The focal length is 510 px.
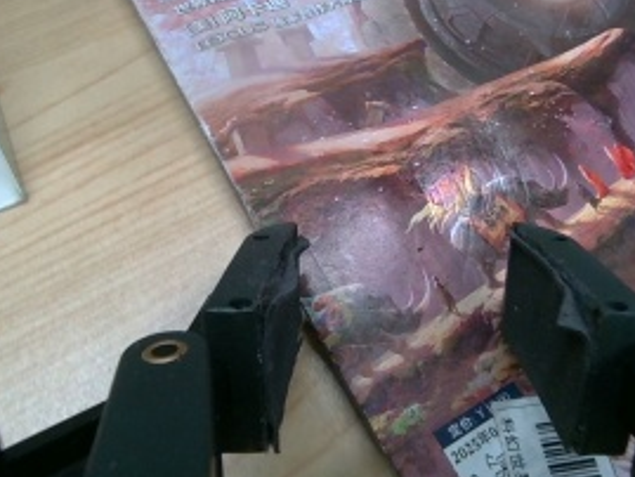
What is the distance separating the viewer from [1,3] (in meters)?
0.168

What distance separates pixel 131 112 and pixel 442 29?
3.70 inches

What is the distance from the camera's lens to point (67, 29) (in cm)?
16.2

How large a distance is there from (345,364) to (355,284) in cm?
1.9

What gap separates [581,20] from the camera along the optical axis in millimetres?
153

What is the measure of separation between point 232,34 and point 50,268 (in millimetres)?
83

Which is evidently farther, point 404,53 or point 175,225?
point 404,53

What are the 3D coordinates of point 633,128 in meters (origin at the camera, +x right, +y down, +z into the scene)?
(0.083, -0.029, 0.128)

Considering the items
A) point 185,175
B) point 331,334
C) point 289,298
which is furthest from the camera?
point 185,175

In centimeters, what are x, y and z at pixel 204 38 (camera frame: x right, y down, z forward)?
(-3.3, -5.9, 15.4)

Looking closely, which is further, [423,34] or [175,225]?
[423,34]

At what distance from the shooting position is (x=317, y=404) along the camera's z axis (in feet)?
0.347

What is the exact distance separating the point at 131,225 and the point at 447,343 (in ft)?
0.261

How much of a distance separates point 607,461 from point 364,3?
13.9cm

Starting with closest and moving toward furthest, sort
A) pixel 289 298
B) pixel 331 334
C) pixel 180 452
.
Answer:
pixel 180 452 < pixel 289 298 < pixel 331 334

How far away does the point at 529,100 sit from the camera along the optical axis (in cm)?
13.5

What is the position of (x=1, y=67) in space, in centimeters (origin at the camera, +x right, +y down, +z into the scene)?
(-9.1, -4.9, 15.4)

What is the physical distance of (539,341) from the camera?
0.081m

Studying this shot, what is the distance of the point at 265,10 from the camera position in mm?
157

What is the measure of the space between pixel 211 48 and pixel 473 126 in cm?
8.0

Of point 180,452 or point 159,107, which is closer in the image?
point 180,452

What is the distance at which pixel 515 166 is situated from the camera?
0.120m

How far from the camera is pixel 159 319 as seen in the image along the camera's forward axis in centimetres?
11.5
